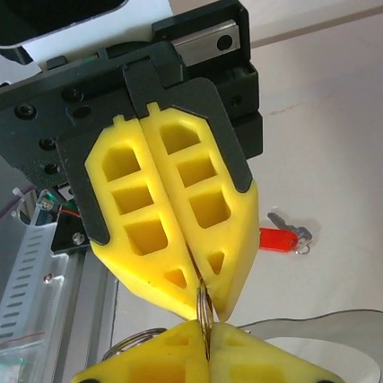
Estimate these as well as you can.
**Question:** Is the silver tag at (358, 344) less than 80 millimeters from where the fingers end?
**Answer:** No.

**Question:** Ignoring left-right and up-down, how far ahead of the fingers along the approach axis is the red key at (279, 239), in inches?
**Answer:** 8.3

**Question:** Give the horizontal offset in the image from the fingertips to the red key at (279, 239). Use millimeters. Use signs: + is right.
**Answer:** 66

